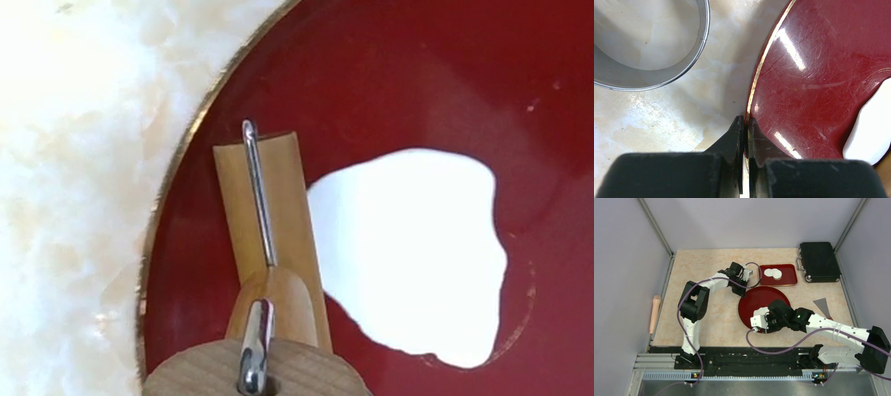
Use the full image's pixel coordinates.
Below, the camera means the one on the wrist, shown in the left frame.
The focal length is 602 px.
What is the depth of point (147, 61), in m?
0.210
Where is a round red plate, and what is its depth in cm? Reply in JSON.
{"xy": [588, 118], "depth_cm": 26.8}
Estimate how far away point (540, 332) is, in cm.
29.1
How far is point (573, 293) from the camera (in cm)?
29.2
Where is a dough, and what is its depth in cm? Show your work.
Pixel: (408, 250)
Edges: (396, 152), (426, 353)
Span in the image = sqrt((426 - 396)**2 + (353 - 152)**2) = 203 px
Physical span ~ 8.9 cm
Distance from the camera = focal length * physical span / span in the image = 602 * 8.9 / 203 = 26.4 cm
